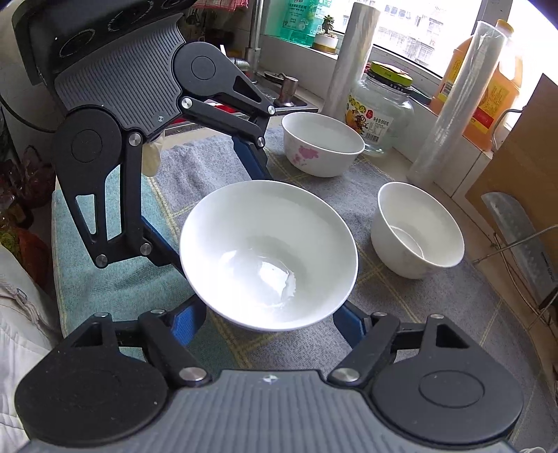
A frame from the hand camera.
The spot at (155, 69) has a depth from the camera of 5 inches.
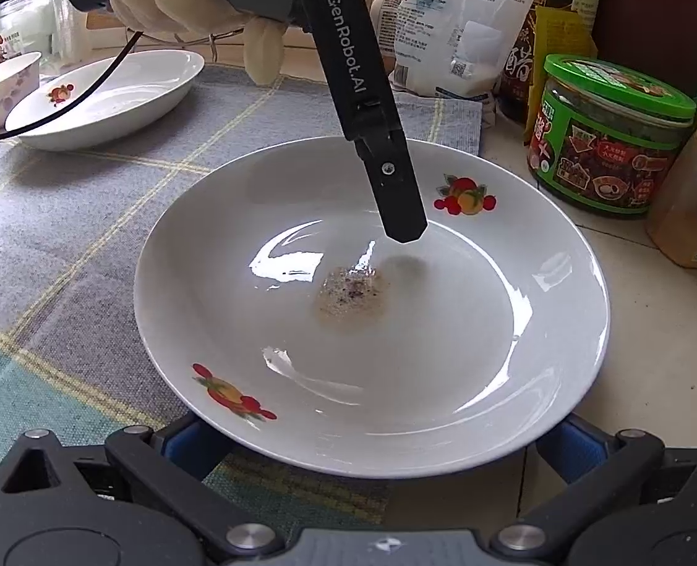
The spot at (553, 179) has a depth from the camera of 10 inches.
